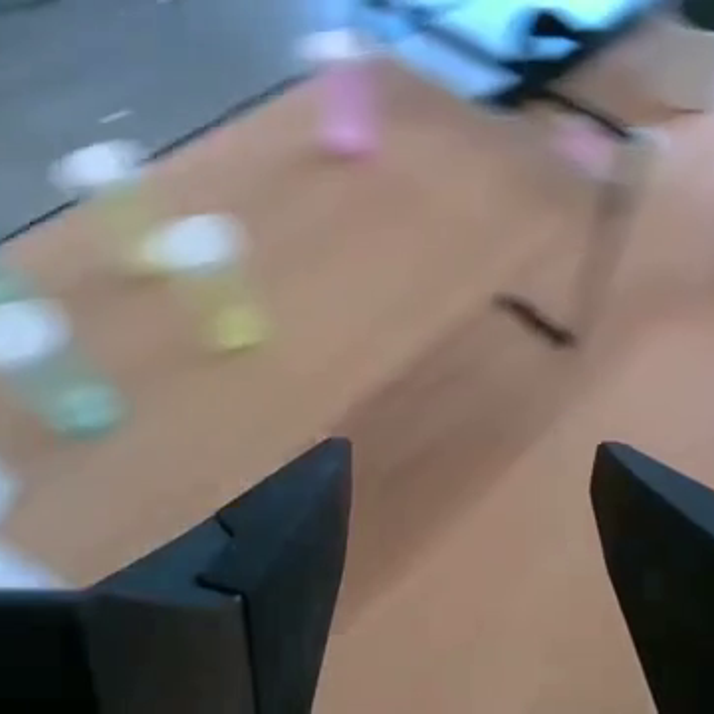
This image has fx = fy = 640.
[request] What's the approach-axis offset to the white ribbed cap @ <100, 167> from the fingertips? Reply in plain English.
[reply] About 6.9 inches.
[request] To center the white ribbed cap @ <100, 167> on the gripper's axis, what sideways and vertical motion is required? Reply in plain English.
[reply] Translate 5.5 inches to the left and 1.6 inches up.
